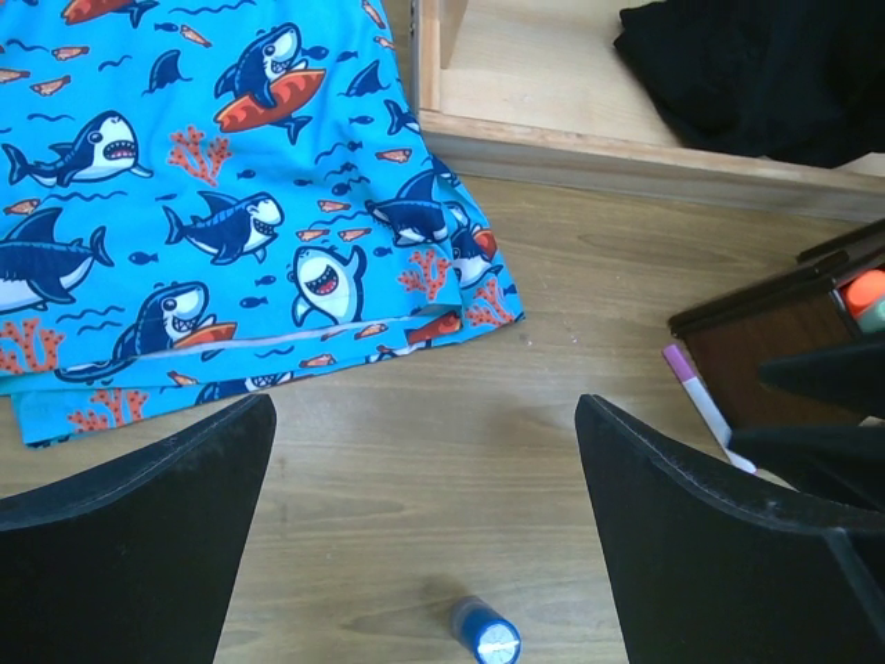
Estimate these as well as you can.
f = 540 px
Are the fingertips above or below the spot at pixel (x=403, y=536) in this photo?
Above.

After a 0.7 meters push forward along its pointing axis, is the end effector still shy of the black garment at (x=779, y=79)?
No.

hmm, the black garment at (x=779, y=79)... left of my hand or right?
right

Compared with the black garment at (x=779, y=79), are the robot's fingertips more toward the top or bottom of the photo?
Bottom.

